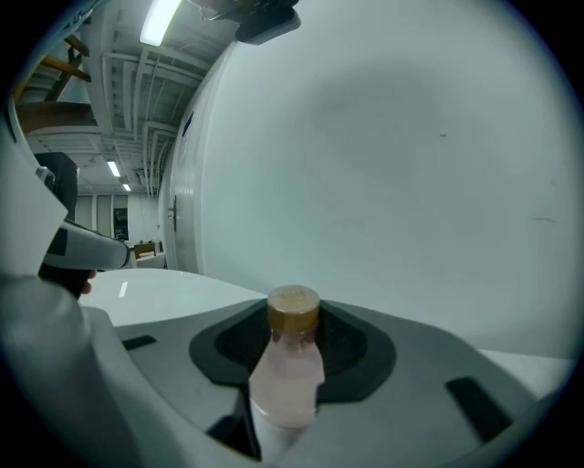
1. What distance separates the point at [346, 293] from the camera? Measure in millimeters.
Somewhere near 282 millimeters.
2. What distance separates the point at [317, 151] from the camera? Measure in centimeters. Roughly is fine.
Maybe 31 centimeters.
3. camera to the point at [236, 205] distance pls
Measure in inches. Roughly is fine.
It's 20 inches away.
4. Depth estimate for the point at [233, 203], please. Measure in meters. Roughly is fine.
About 0.51 meters.
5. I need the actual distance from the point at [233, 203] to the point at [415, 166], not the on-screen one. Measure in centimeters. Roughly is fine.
roughly 57 centimeters
